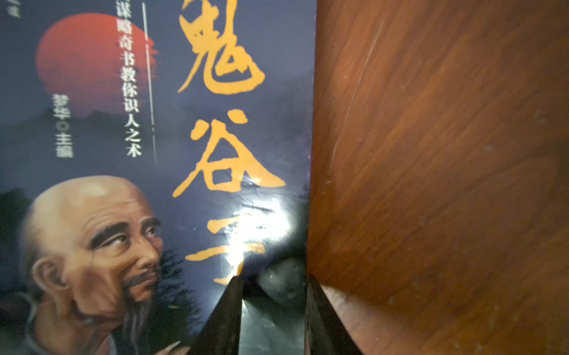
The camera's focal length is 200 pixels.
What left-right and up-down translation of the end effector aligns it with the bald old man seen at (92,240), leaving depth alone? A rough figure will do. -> left: 91 mm; up: 19 mm
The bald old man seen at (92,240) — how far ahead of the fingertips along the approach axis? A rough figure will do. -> about 10 mm
